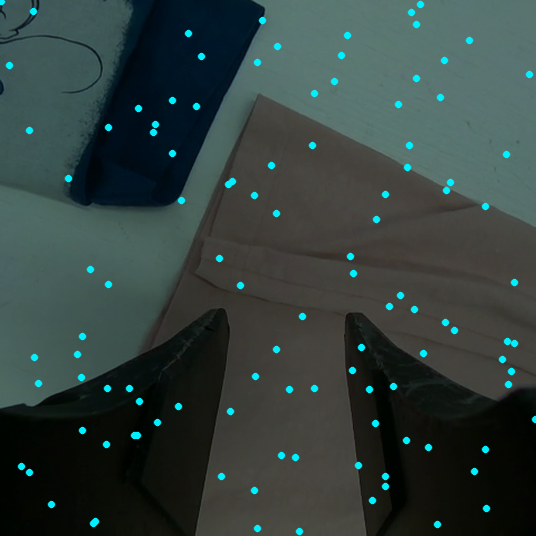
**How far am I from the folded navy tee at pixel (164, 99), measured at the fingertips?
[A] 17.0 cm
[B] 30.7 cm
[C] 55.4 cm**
[A] 17.0 cm

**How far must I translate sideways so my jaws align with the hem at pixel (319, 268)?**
1.7 cm to the right

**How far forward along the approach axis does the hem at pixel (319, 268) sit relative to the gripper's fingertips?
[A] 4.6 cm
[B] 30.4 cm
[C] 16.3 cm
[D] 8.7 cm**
[D] 8.7 cm

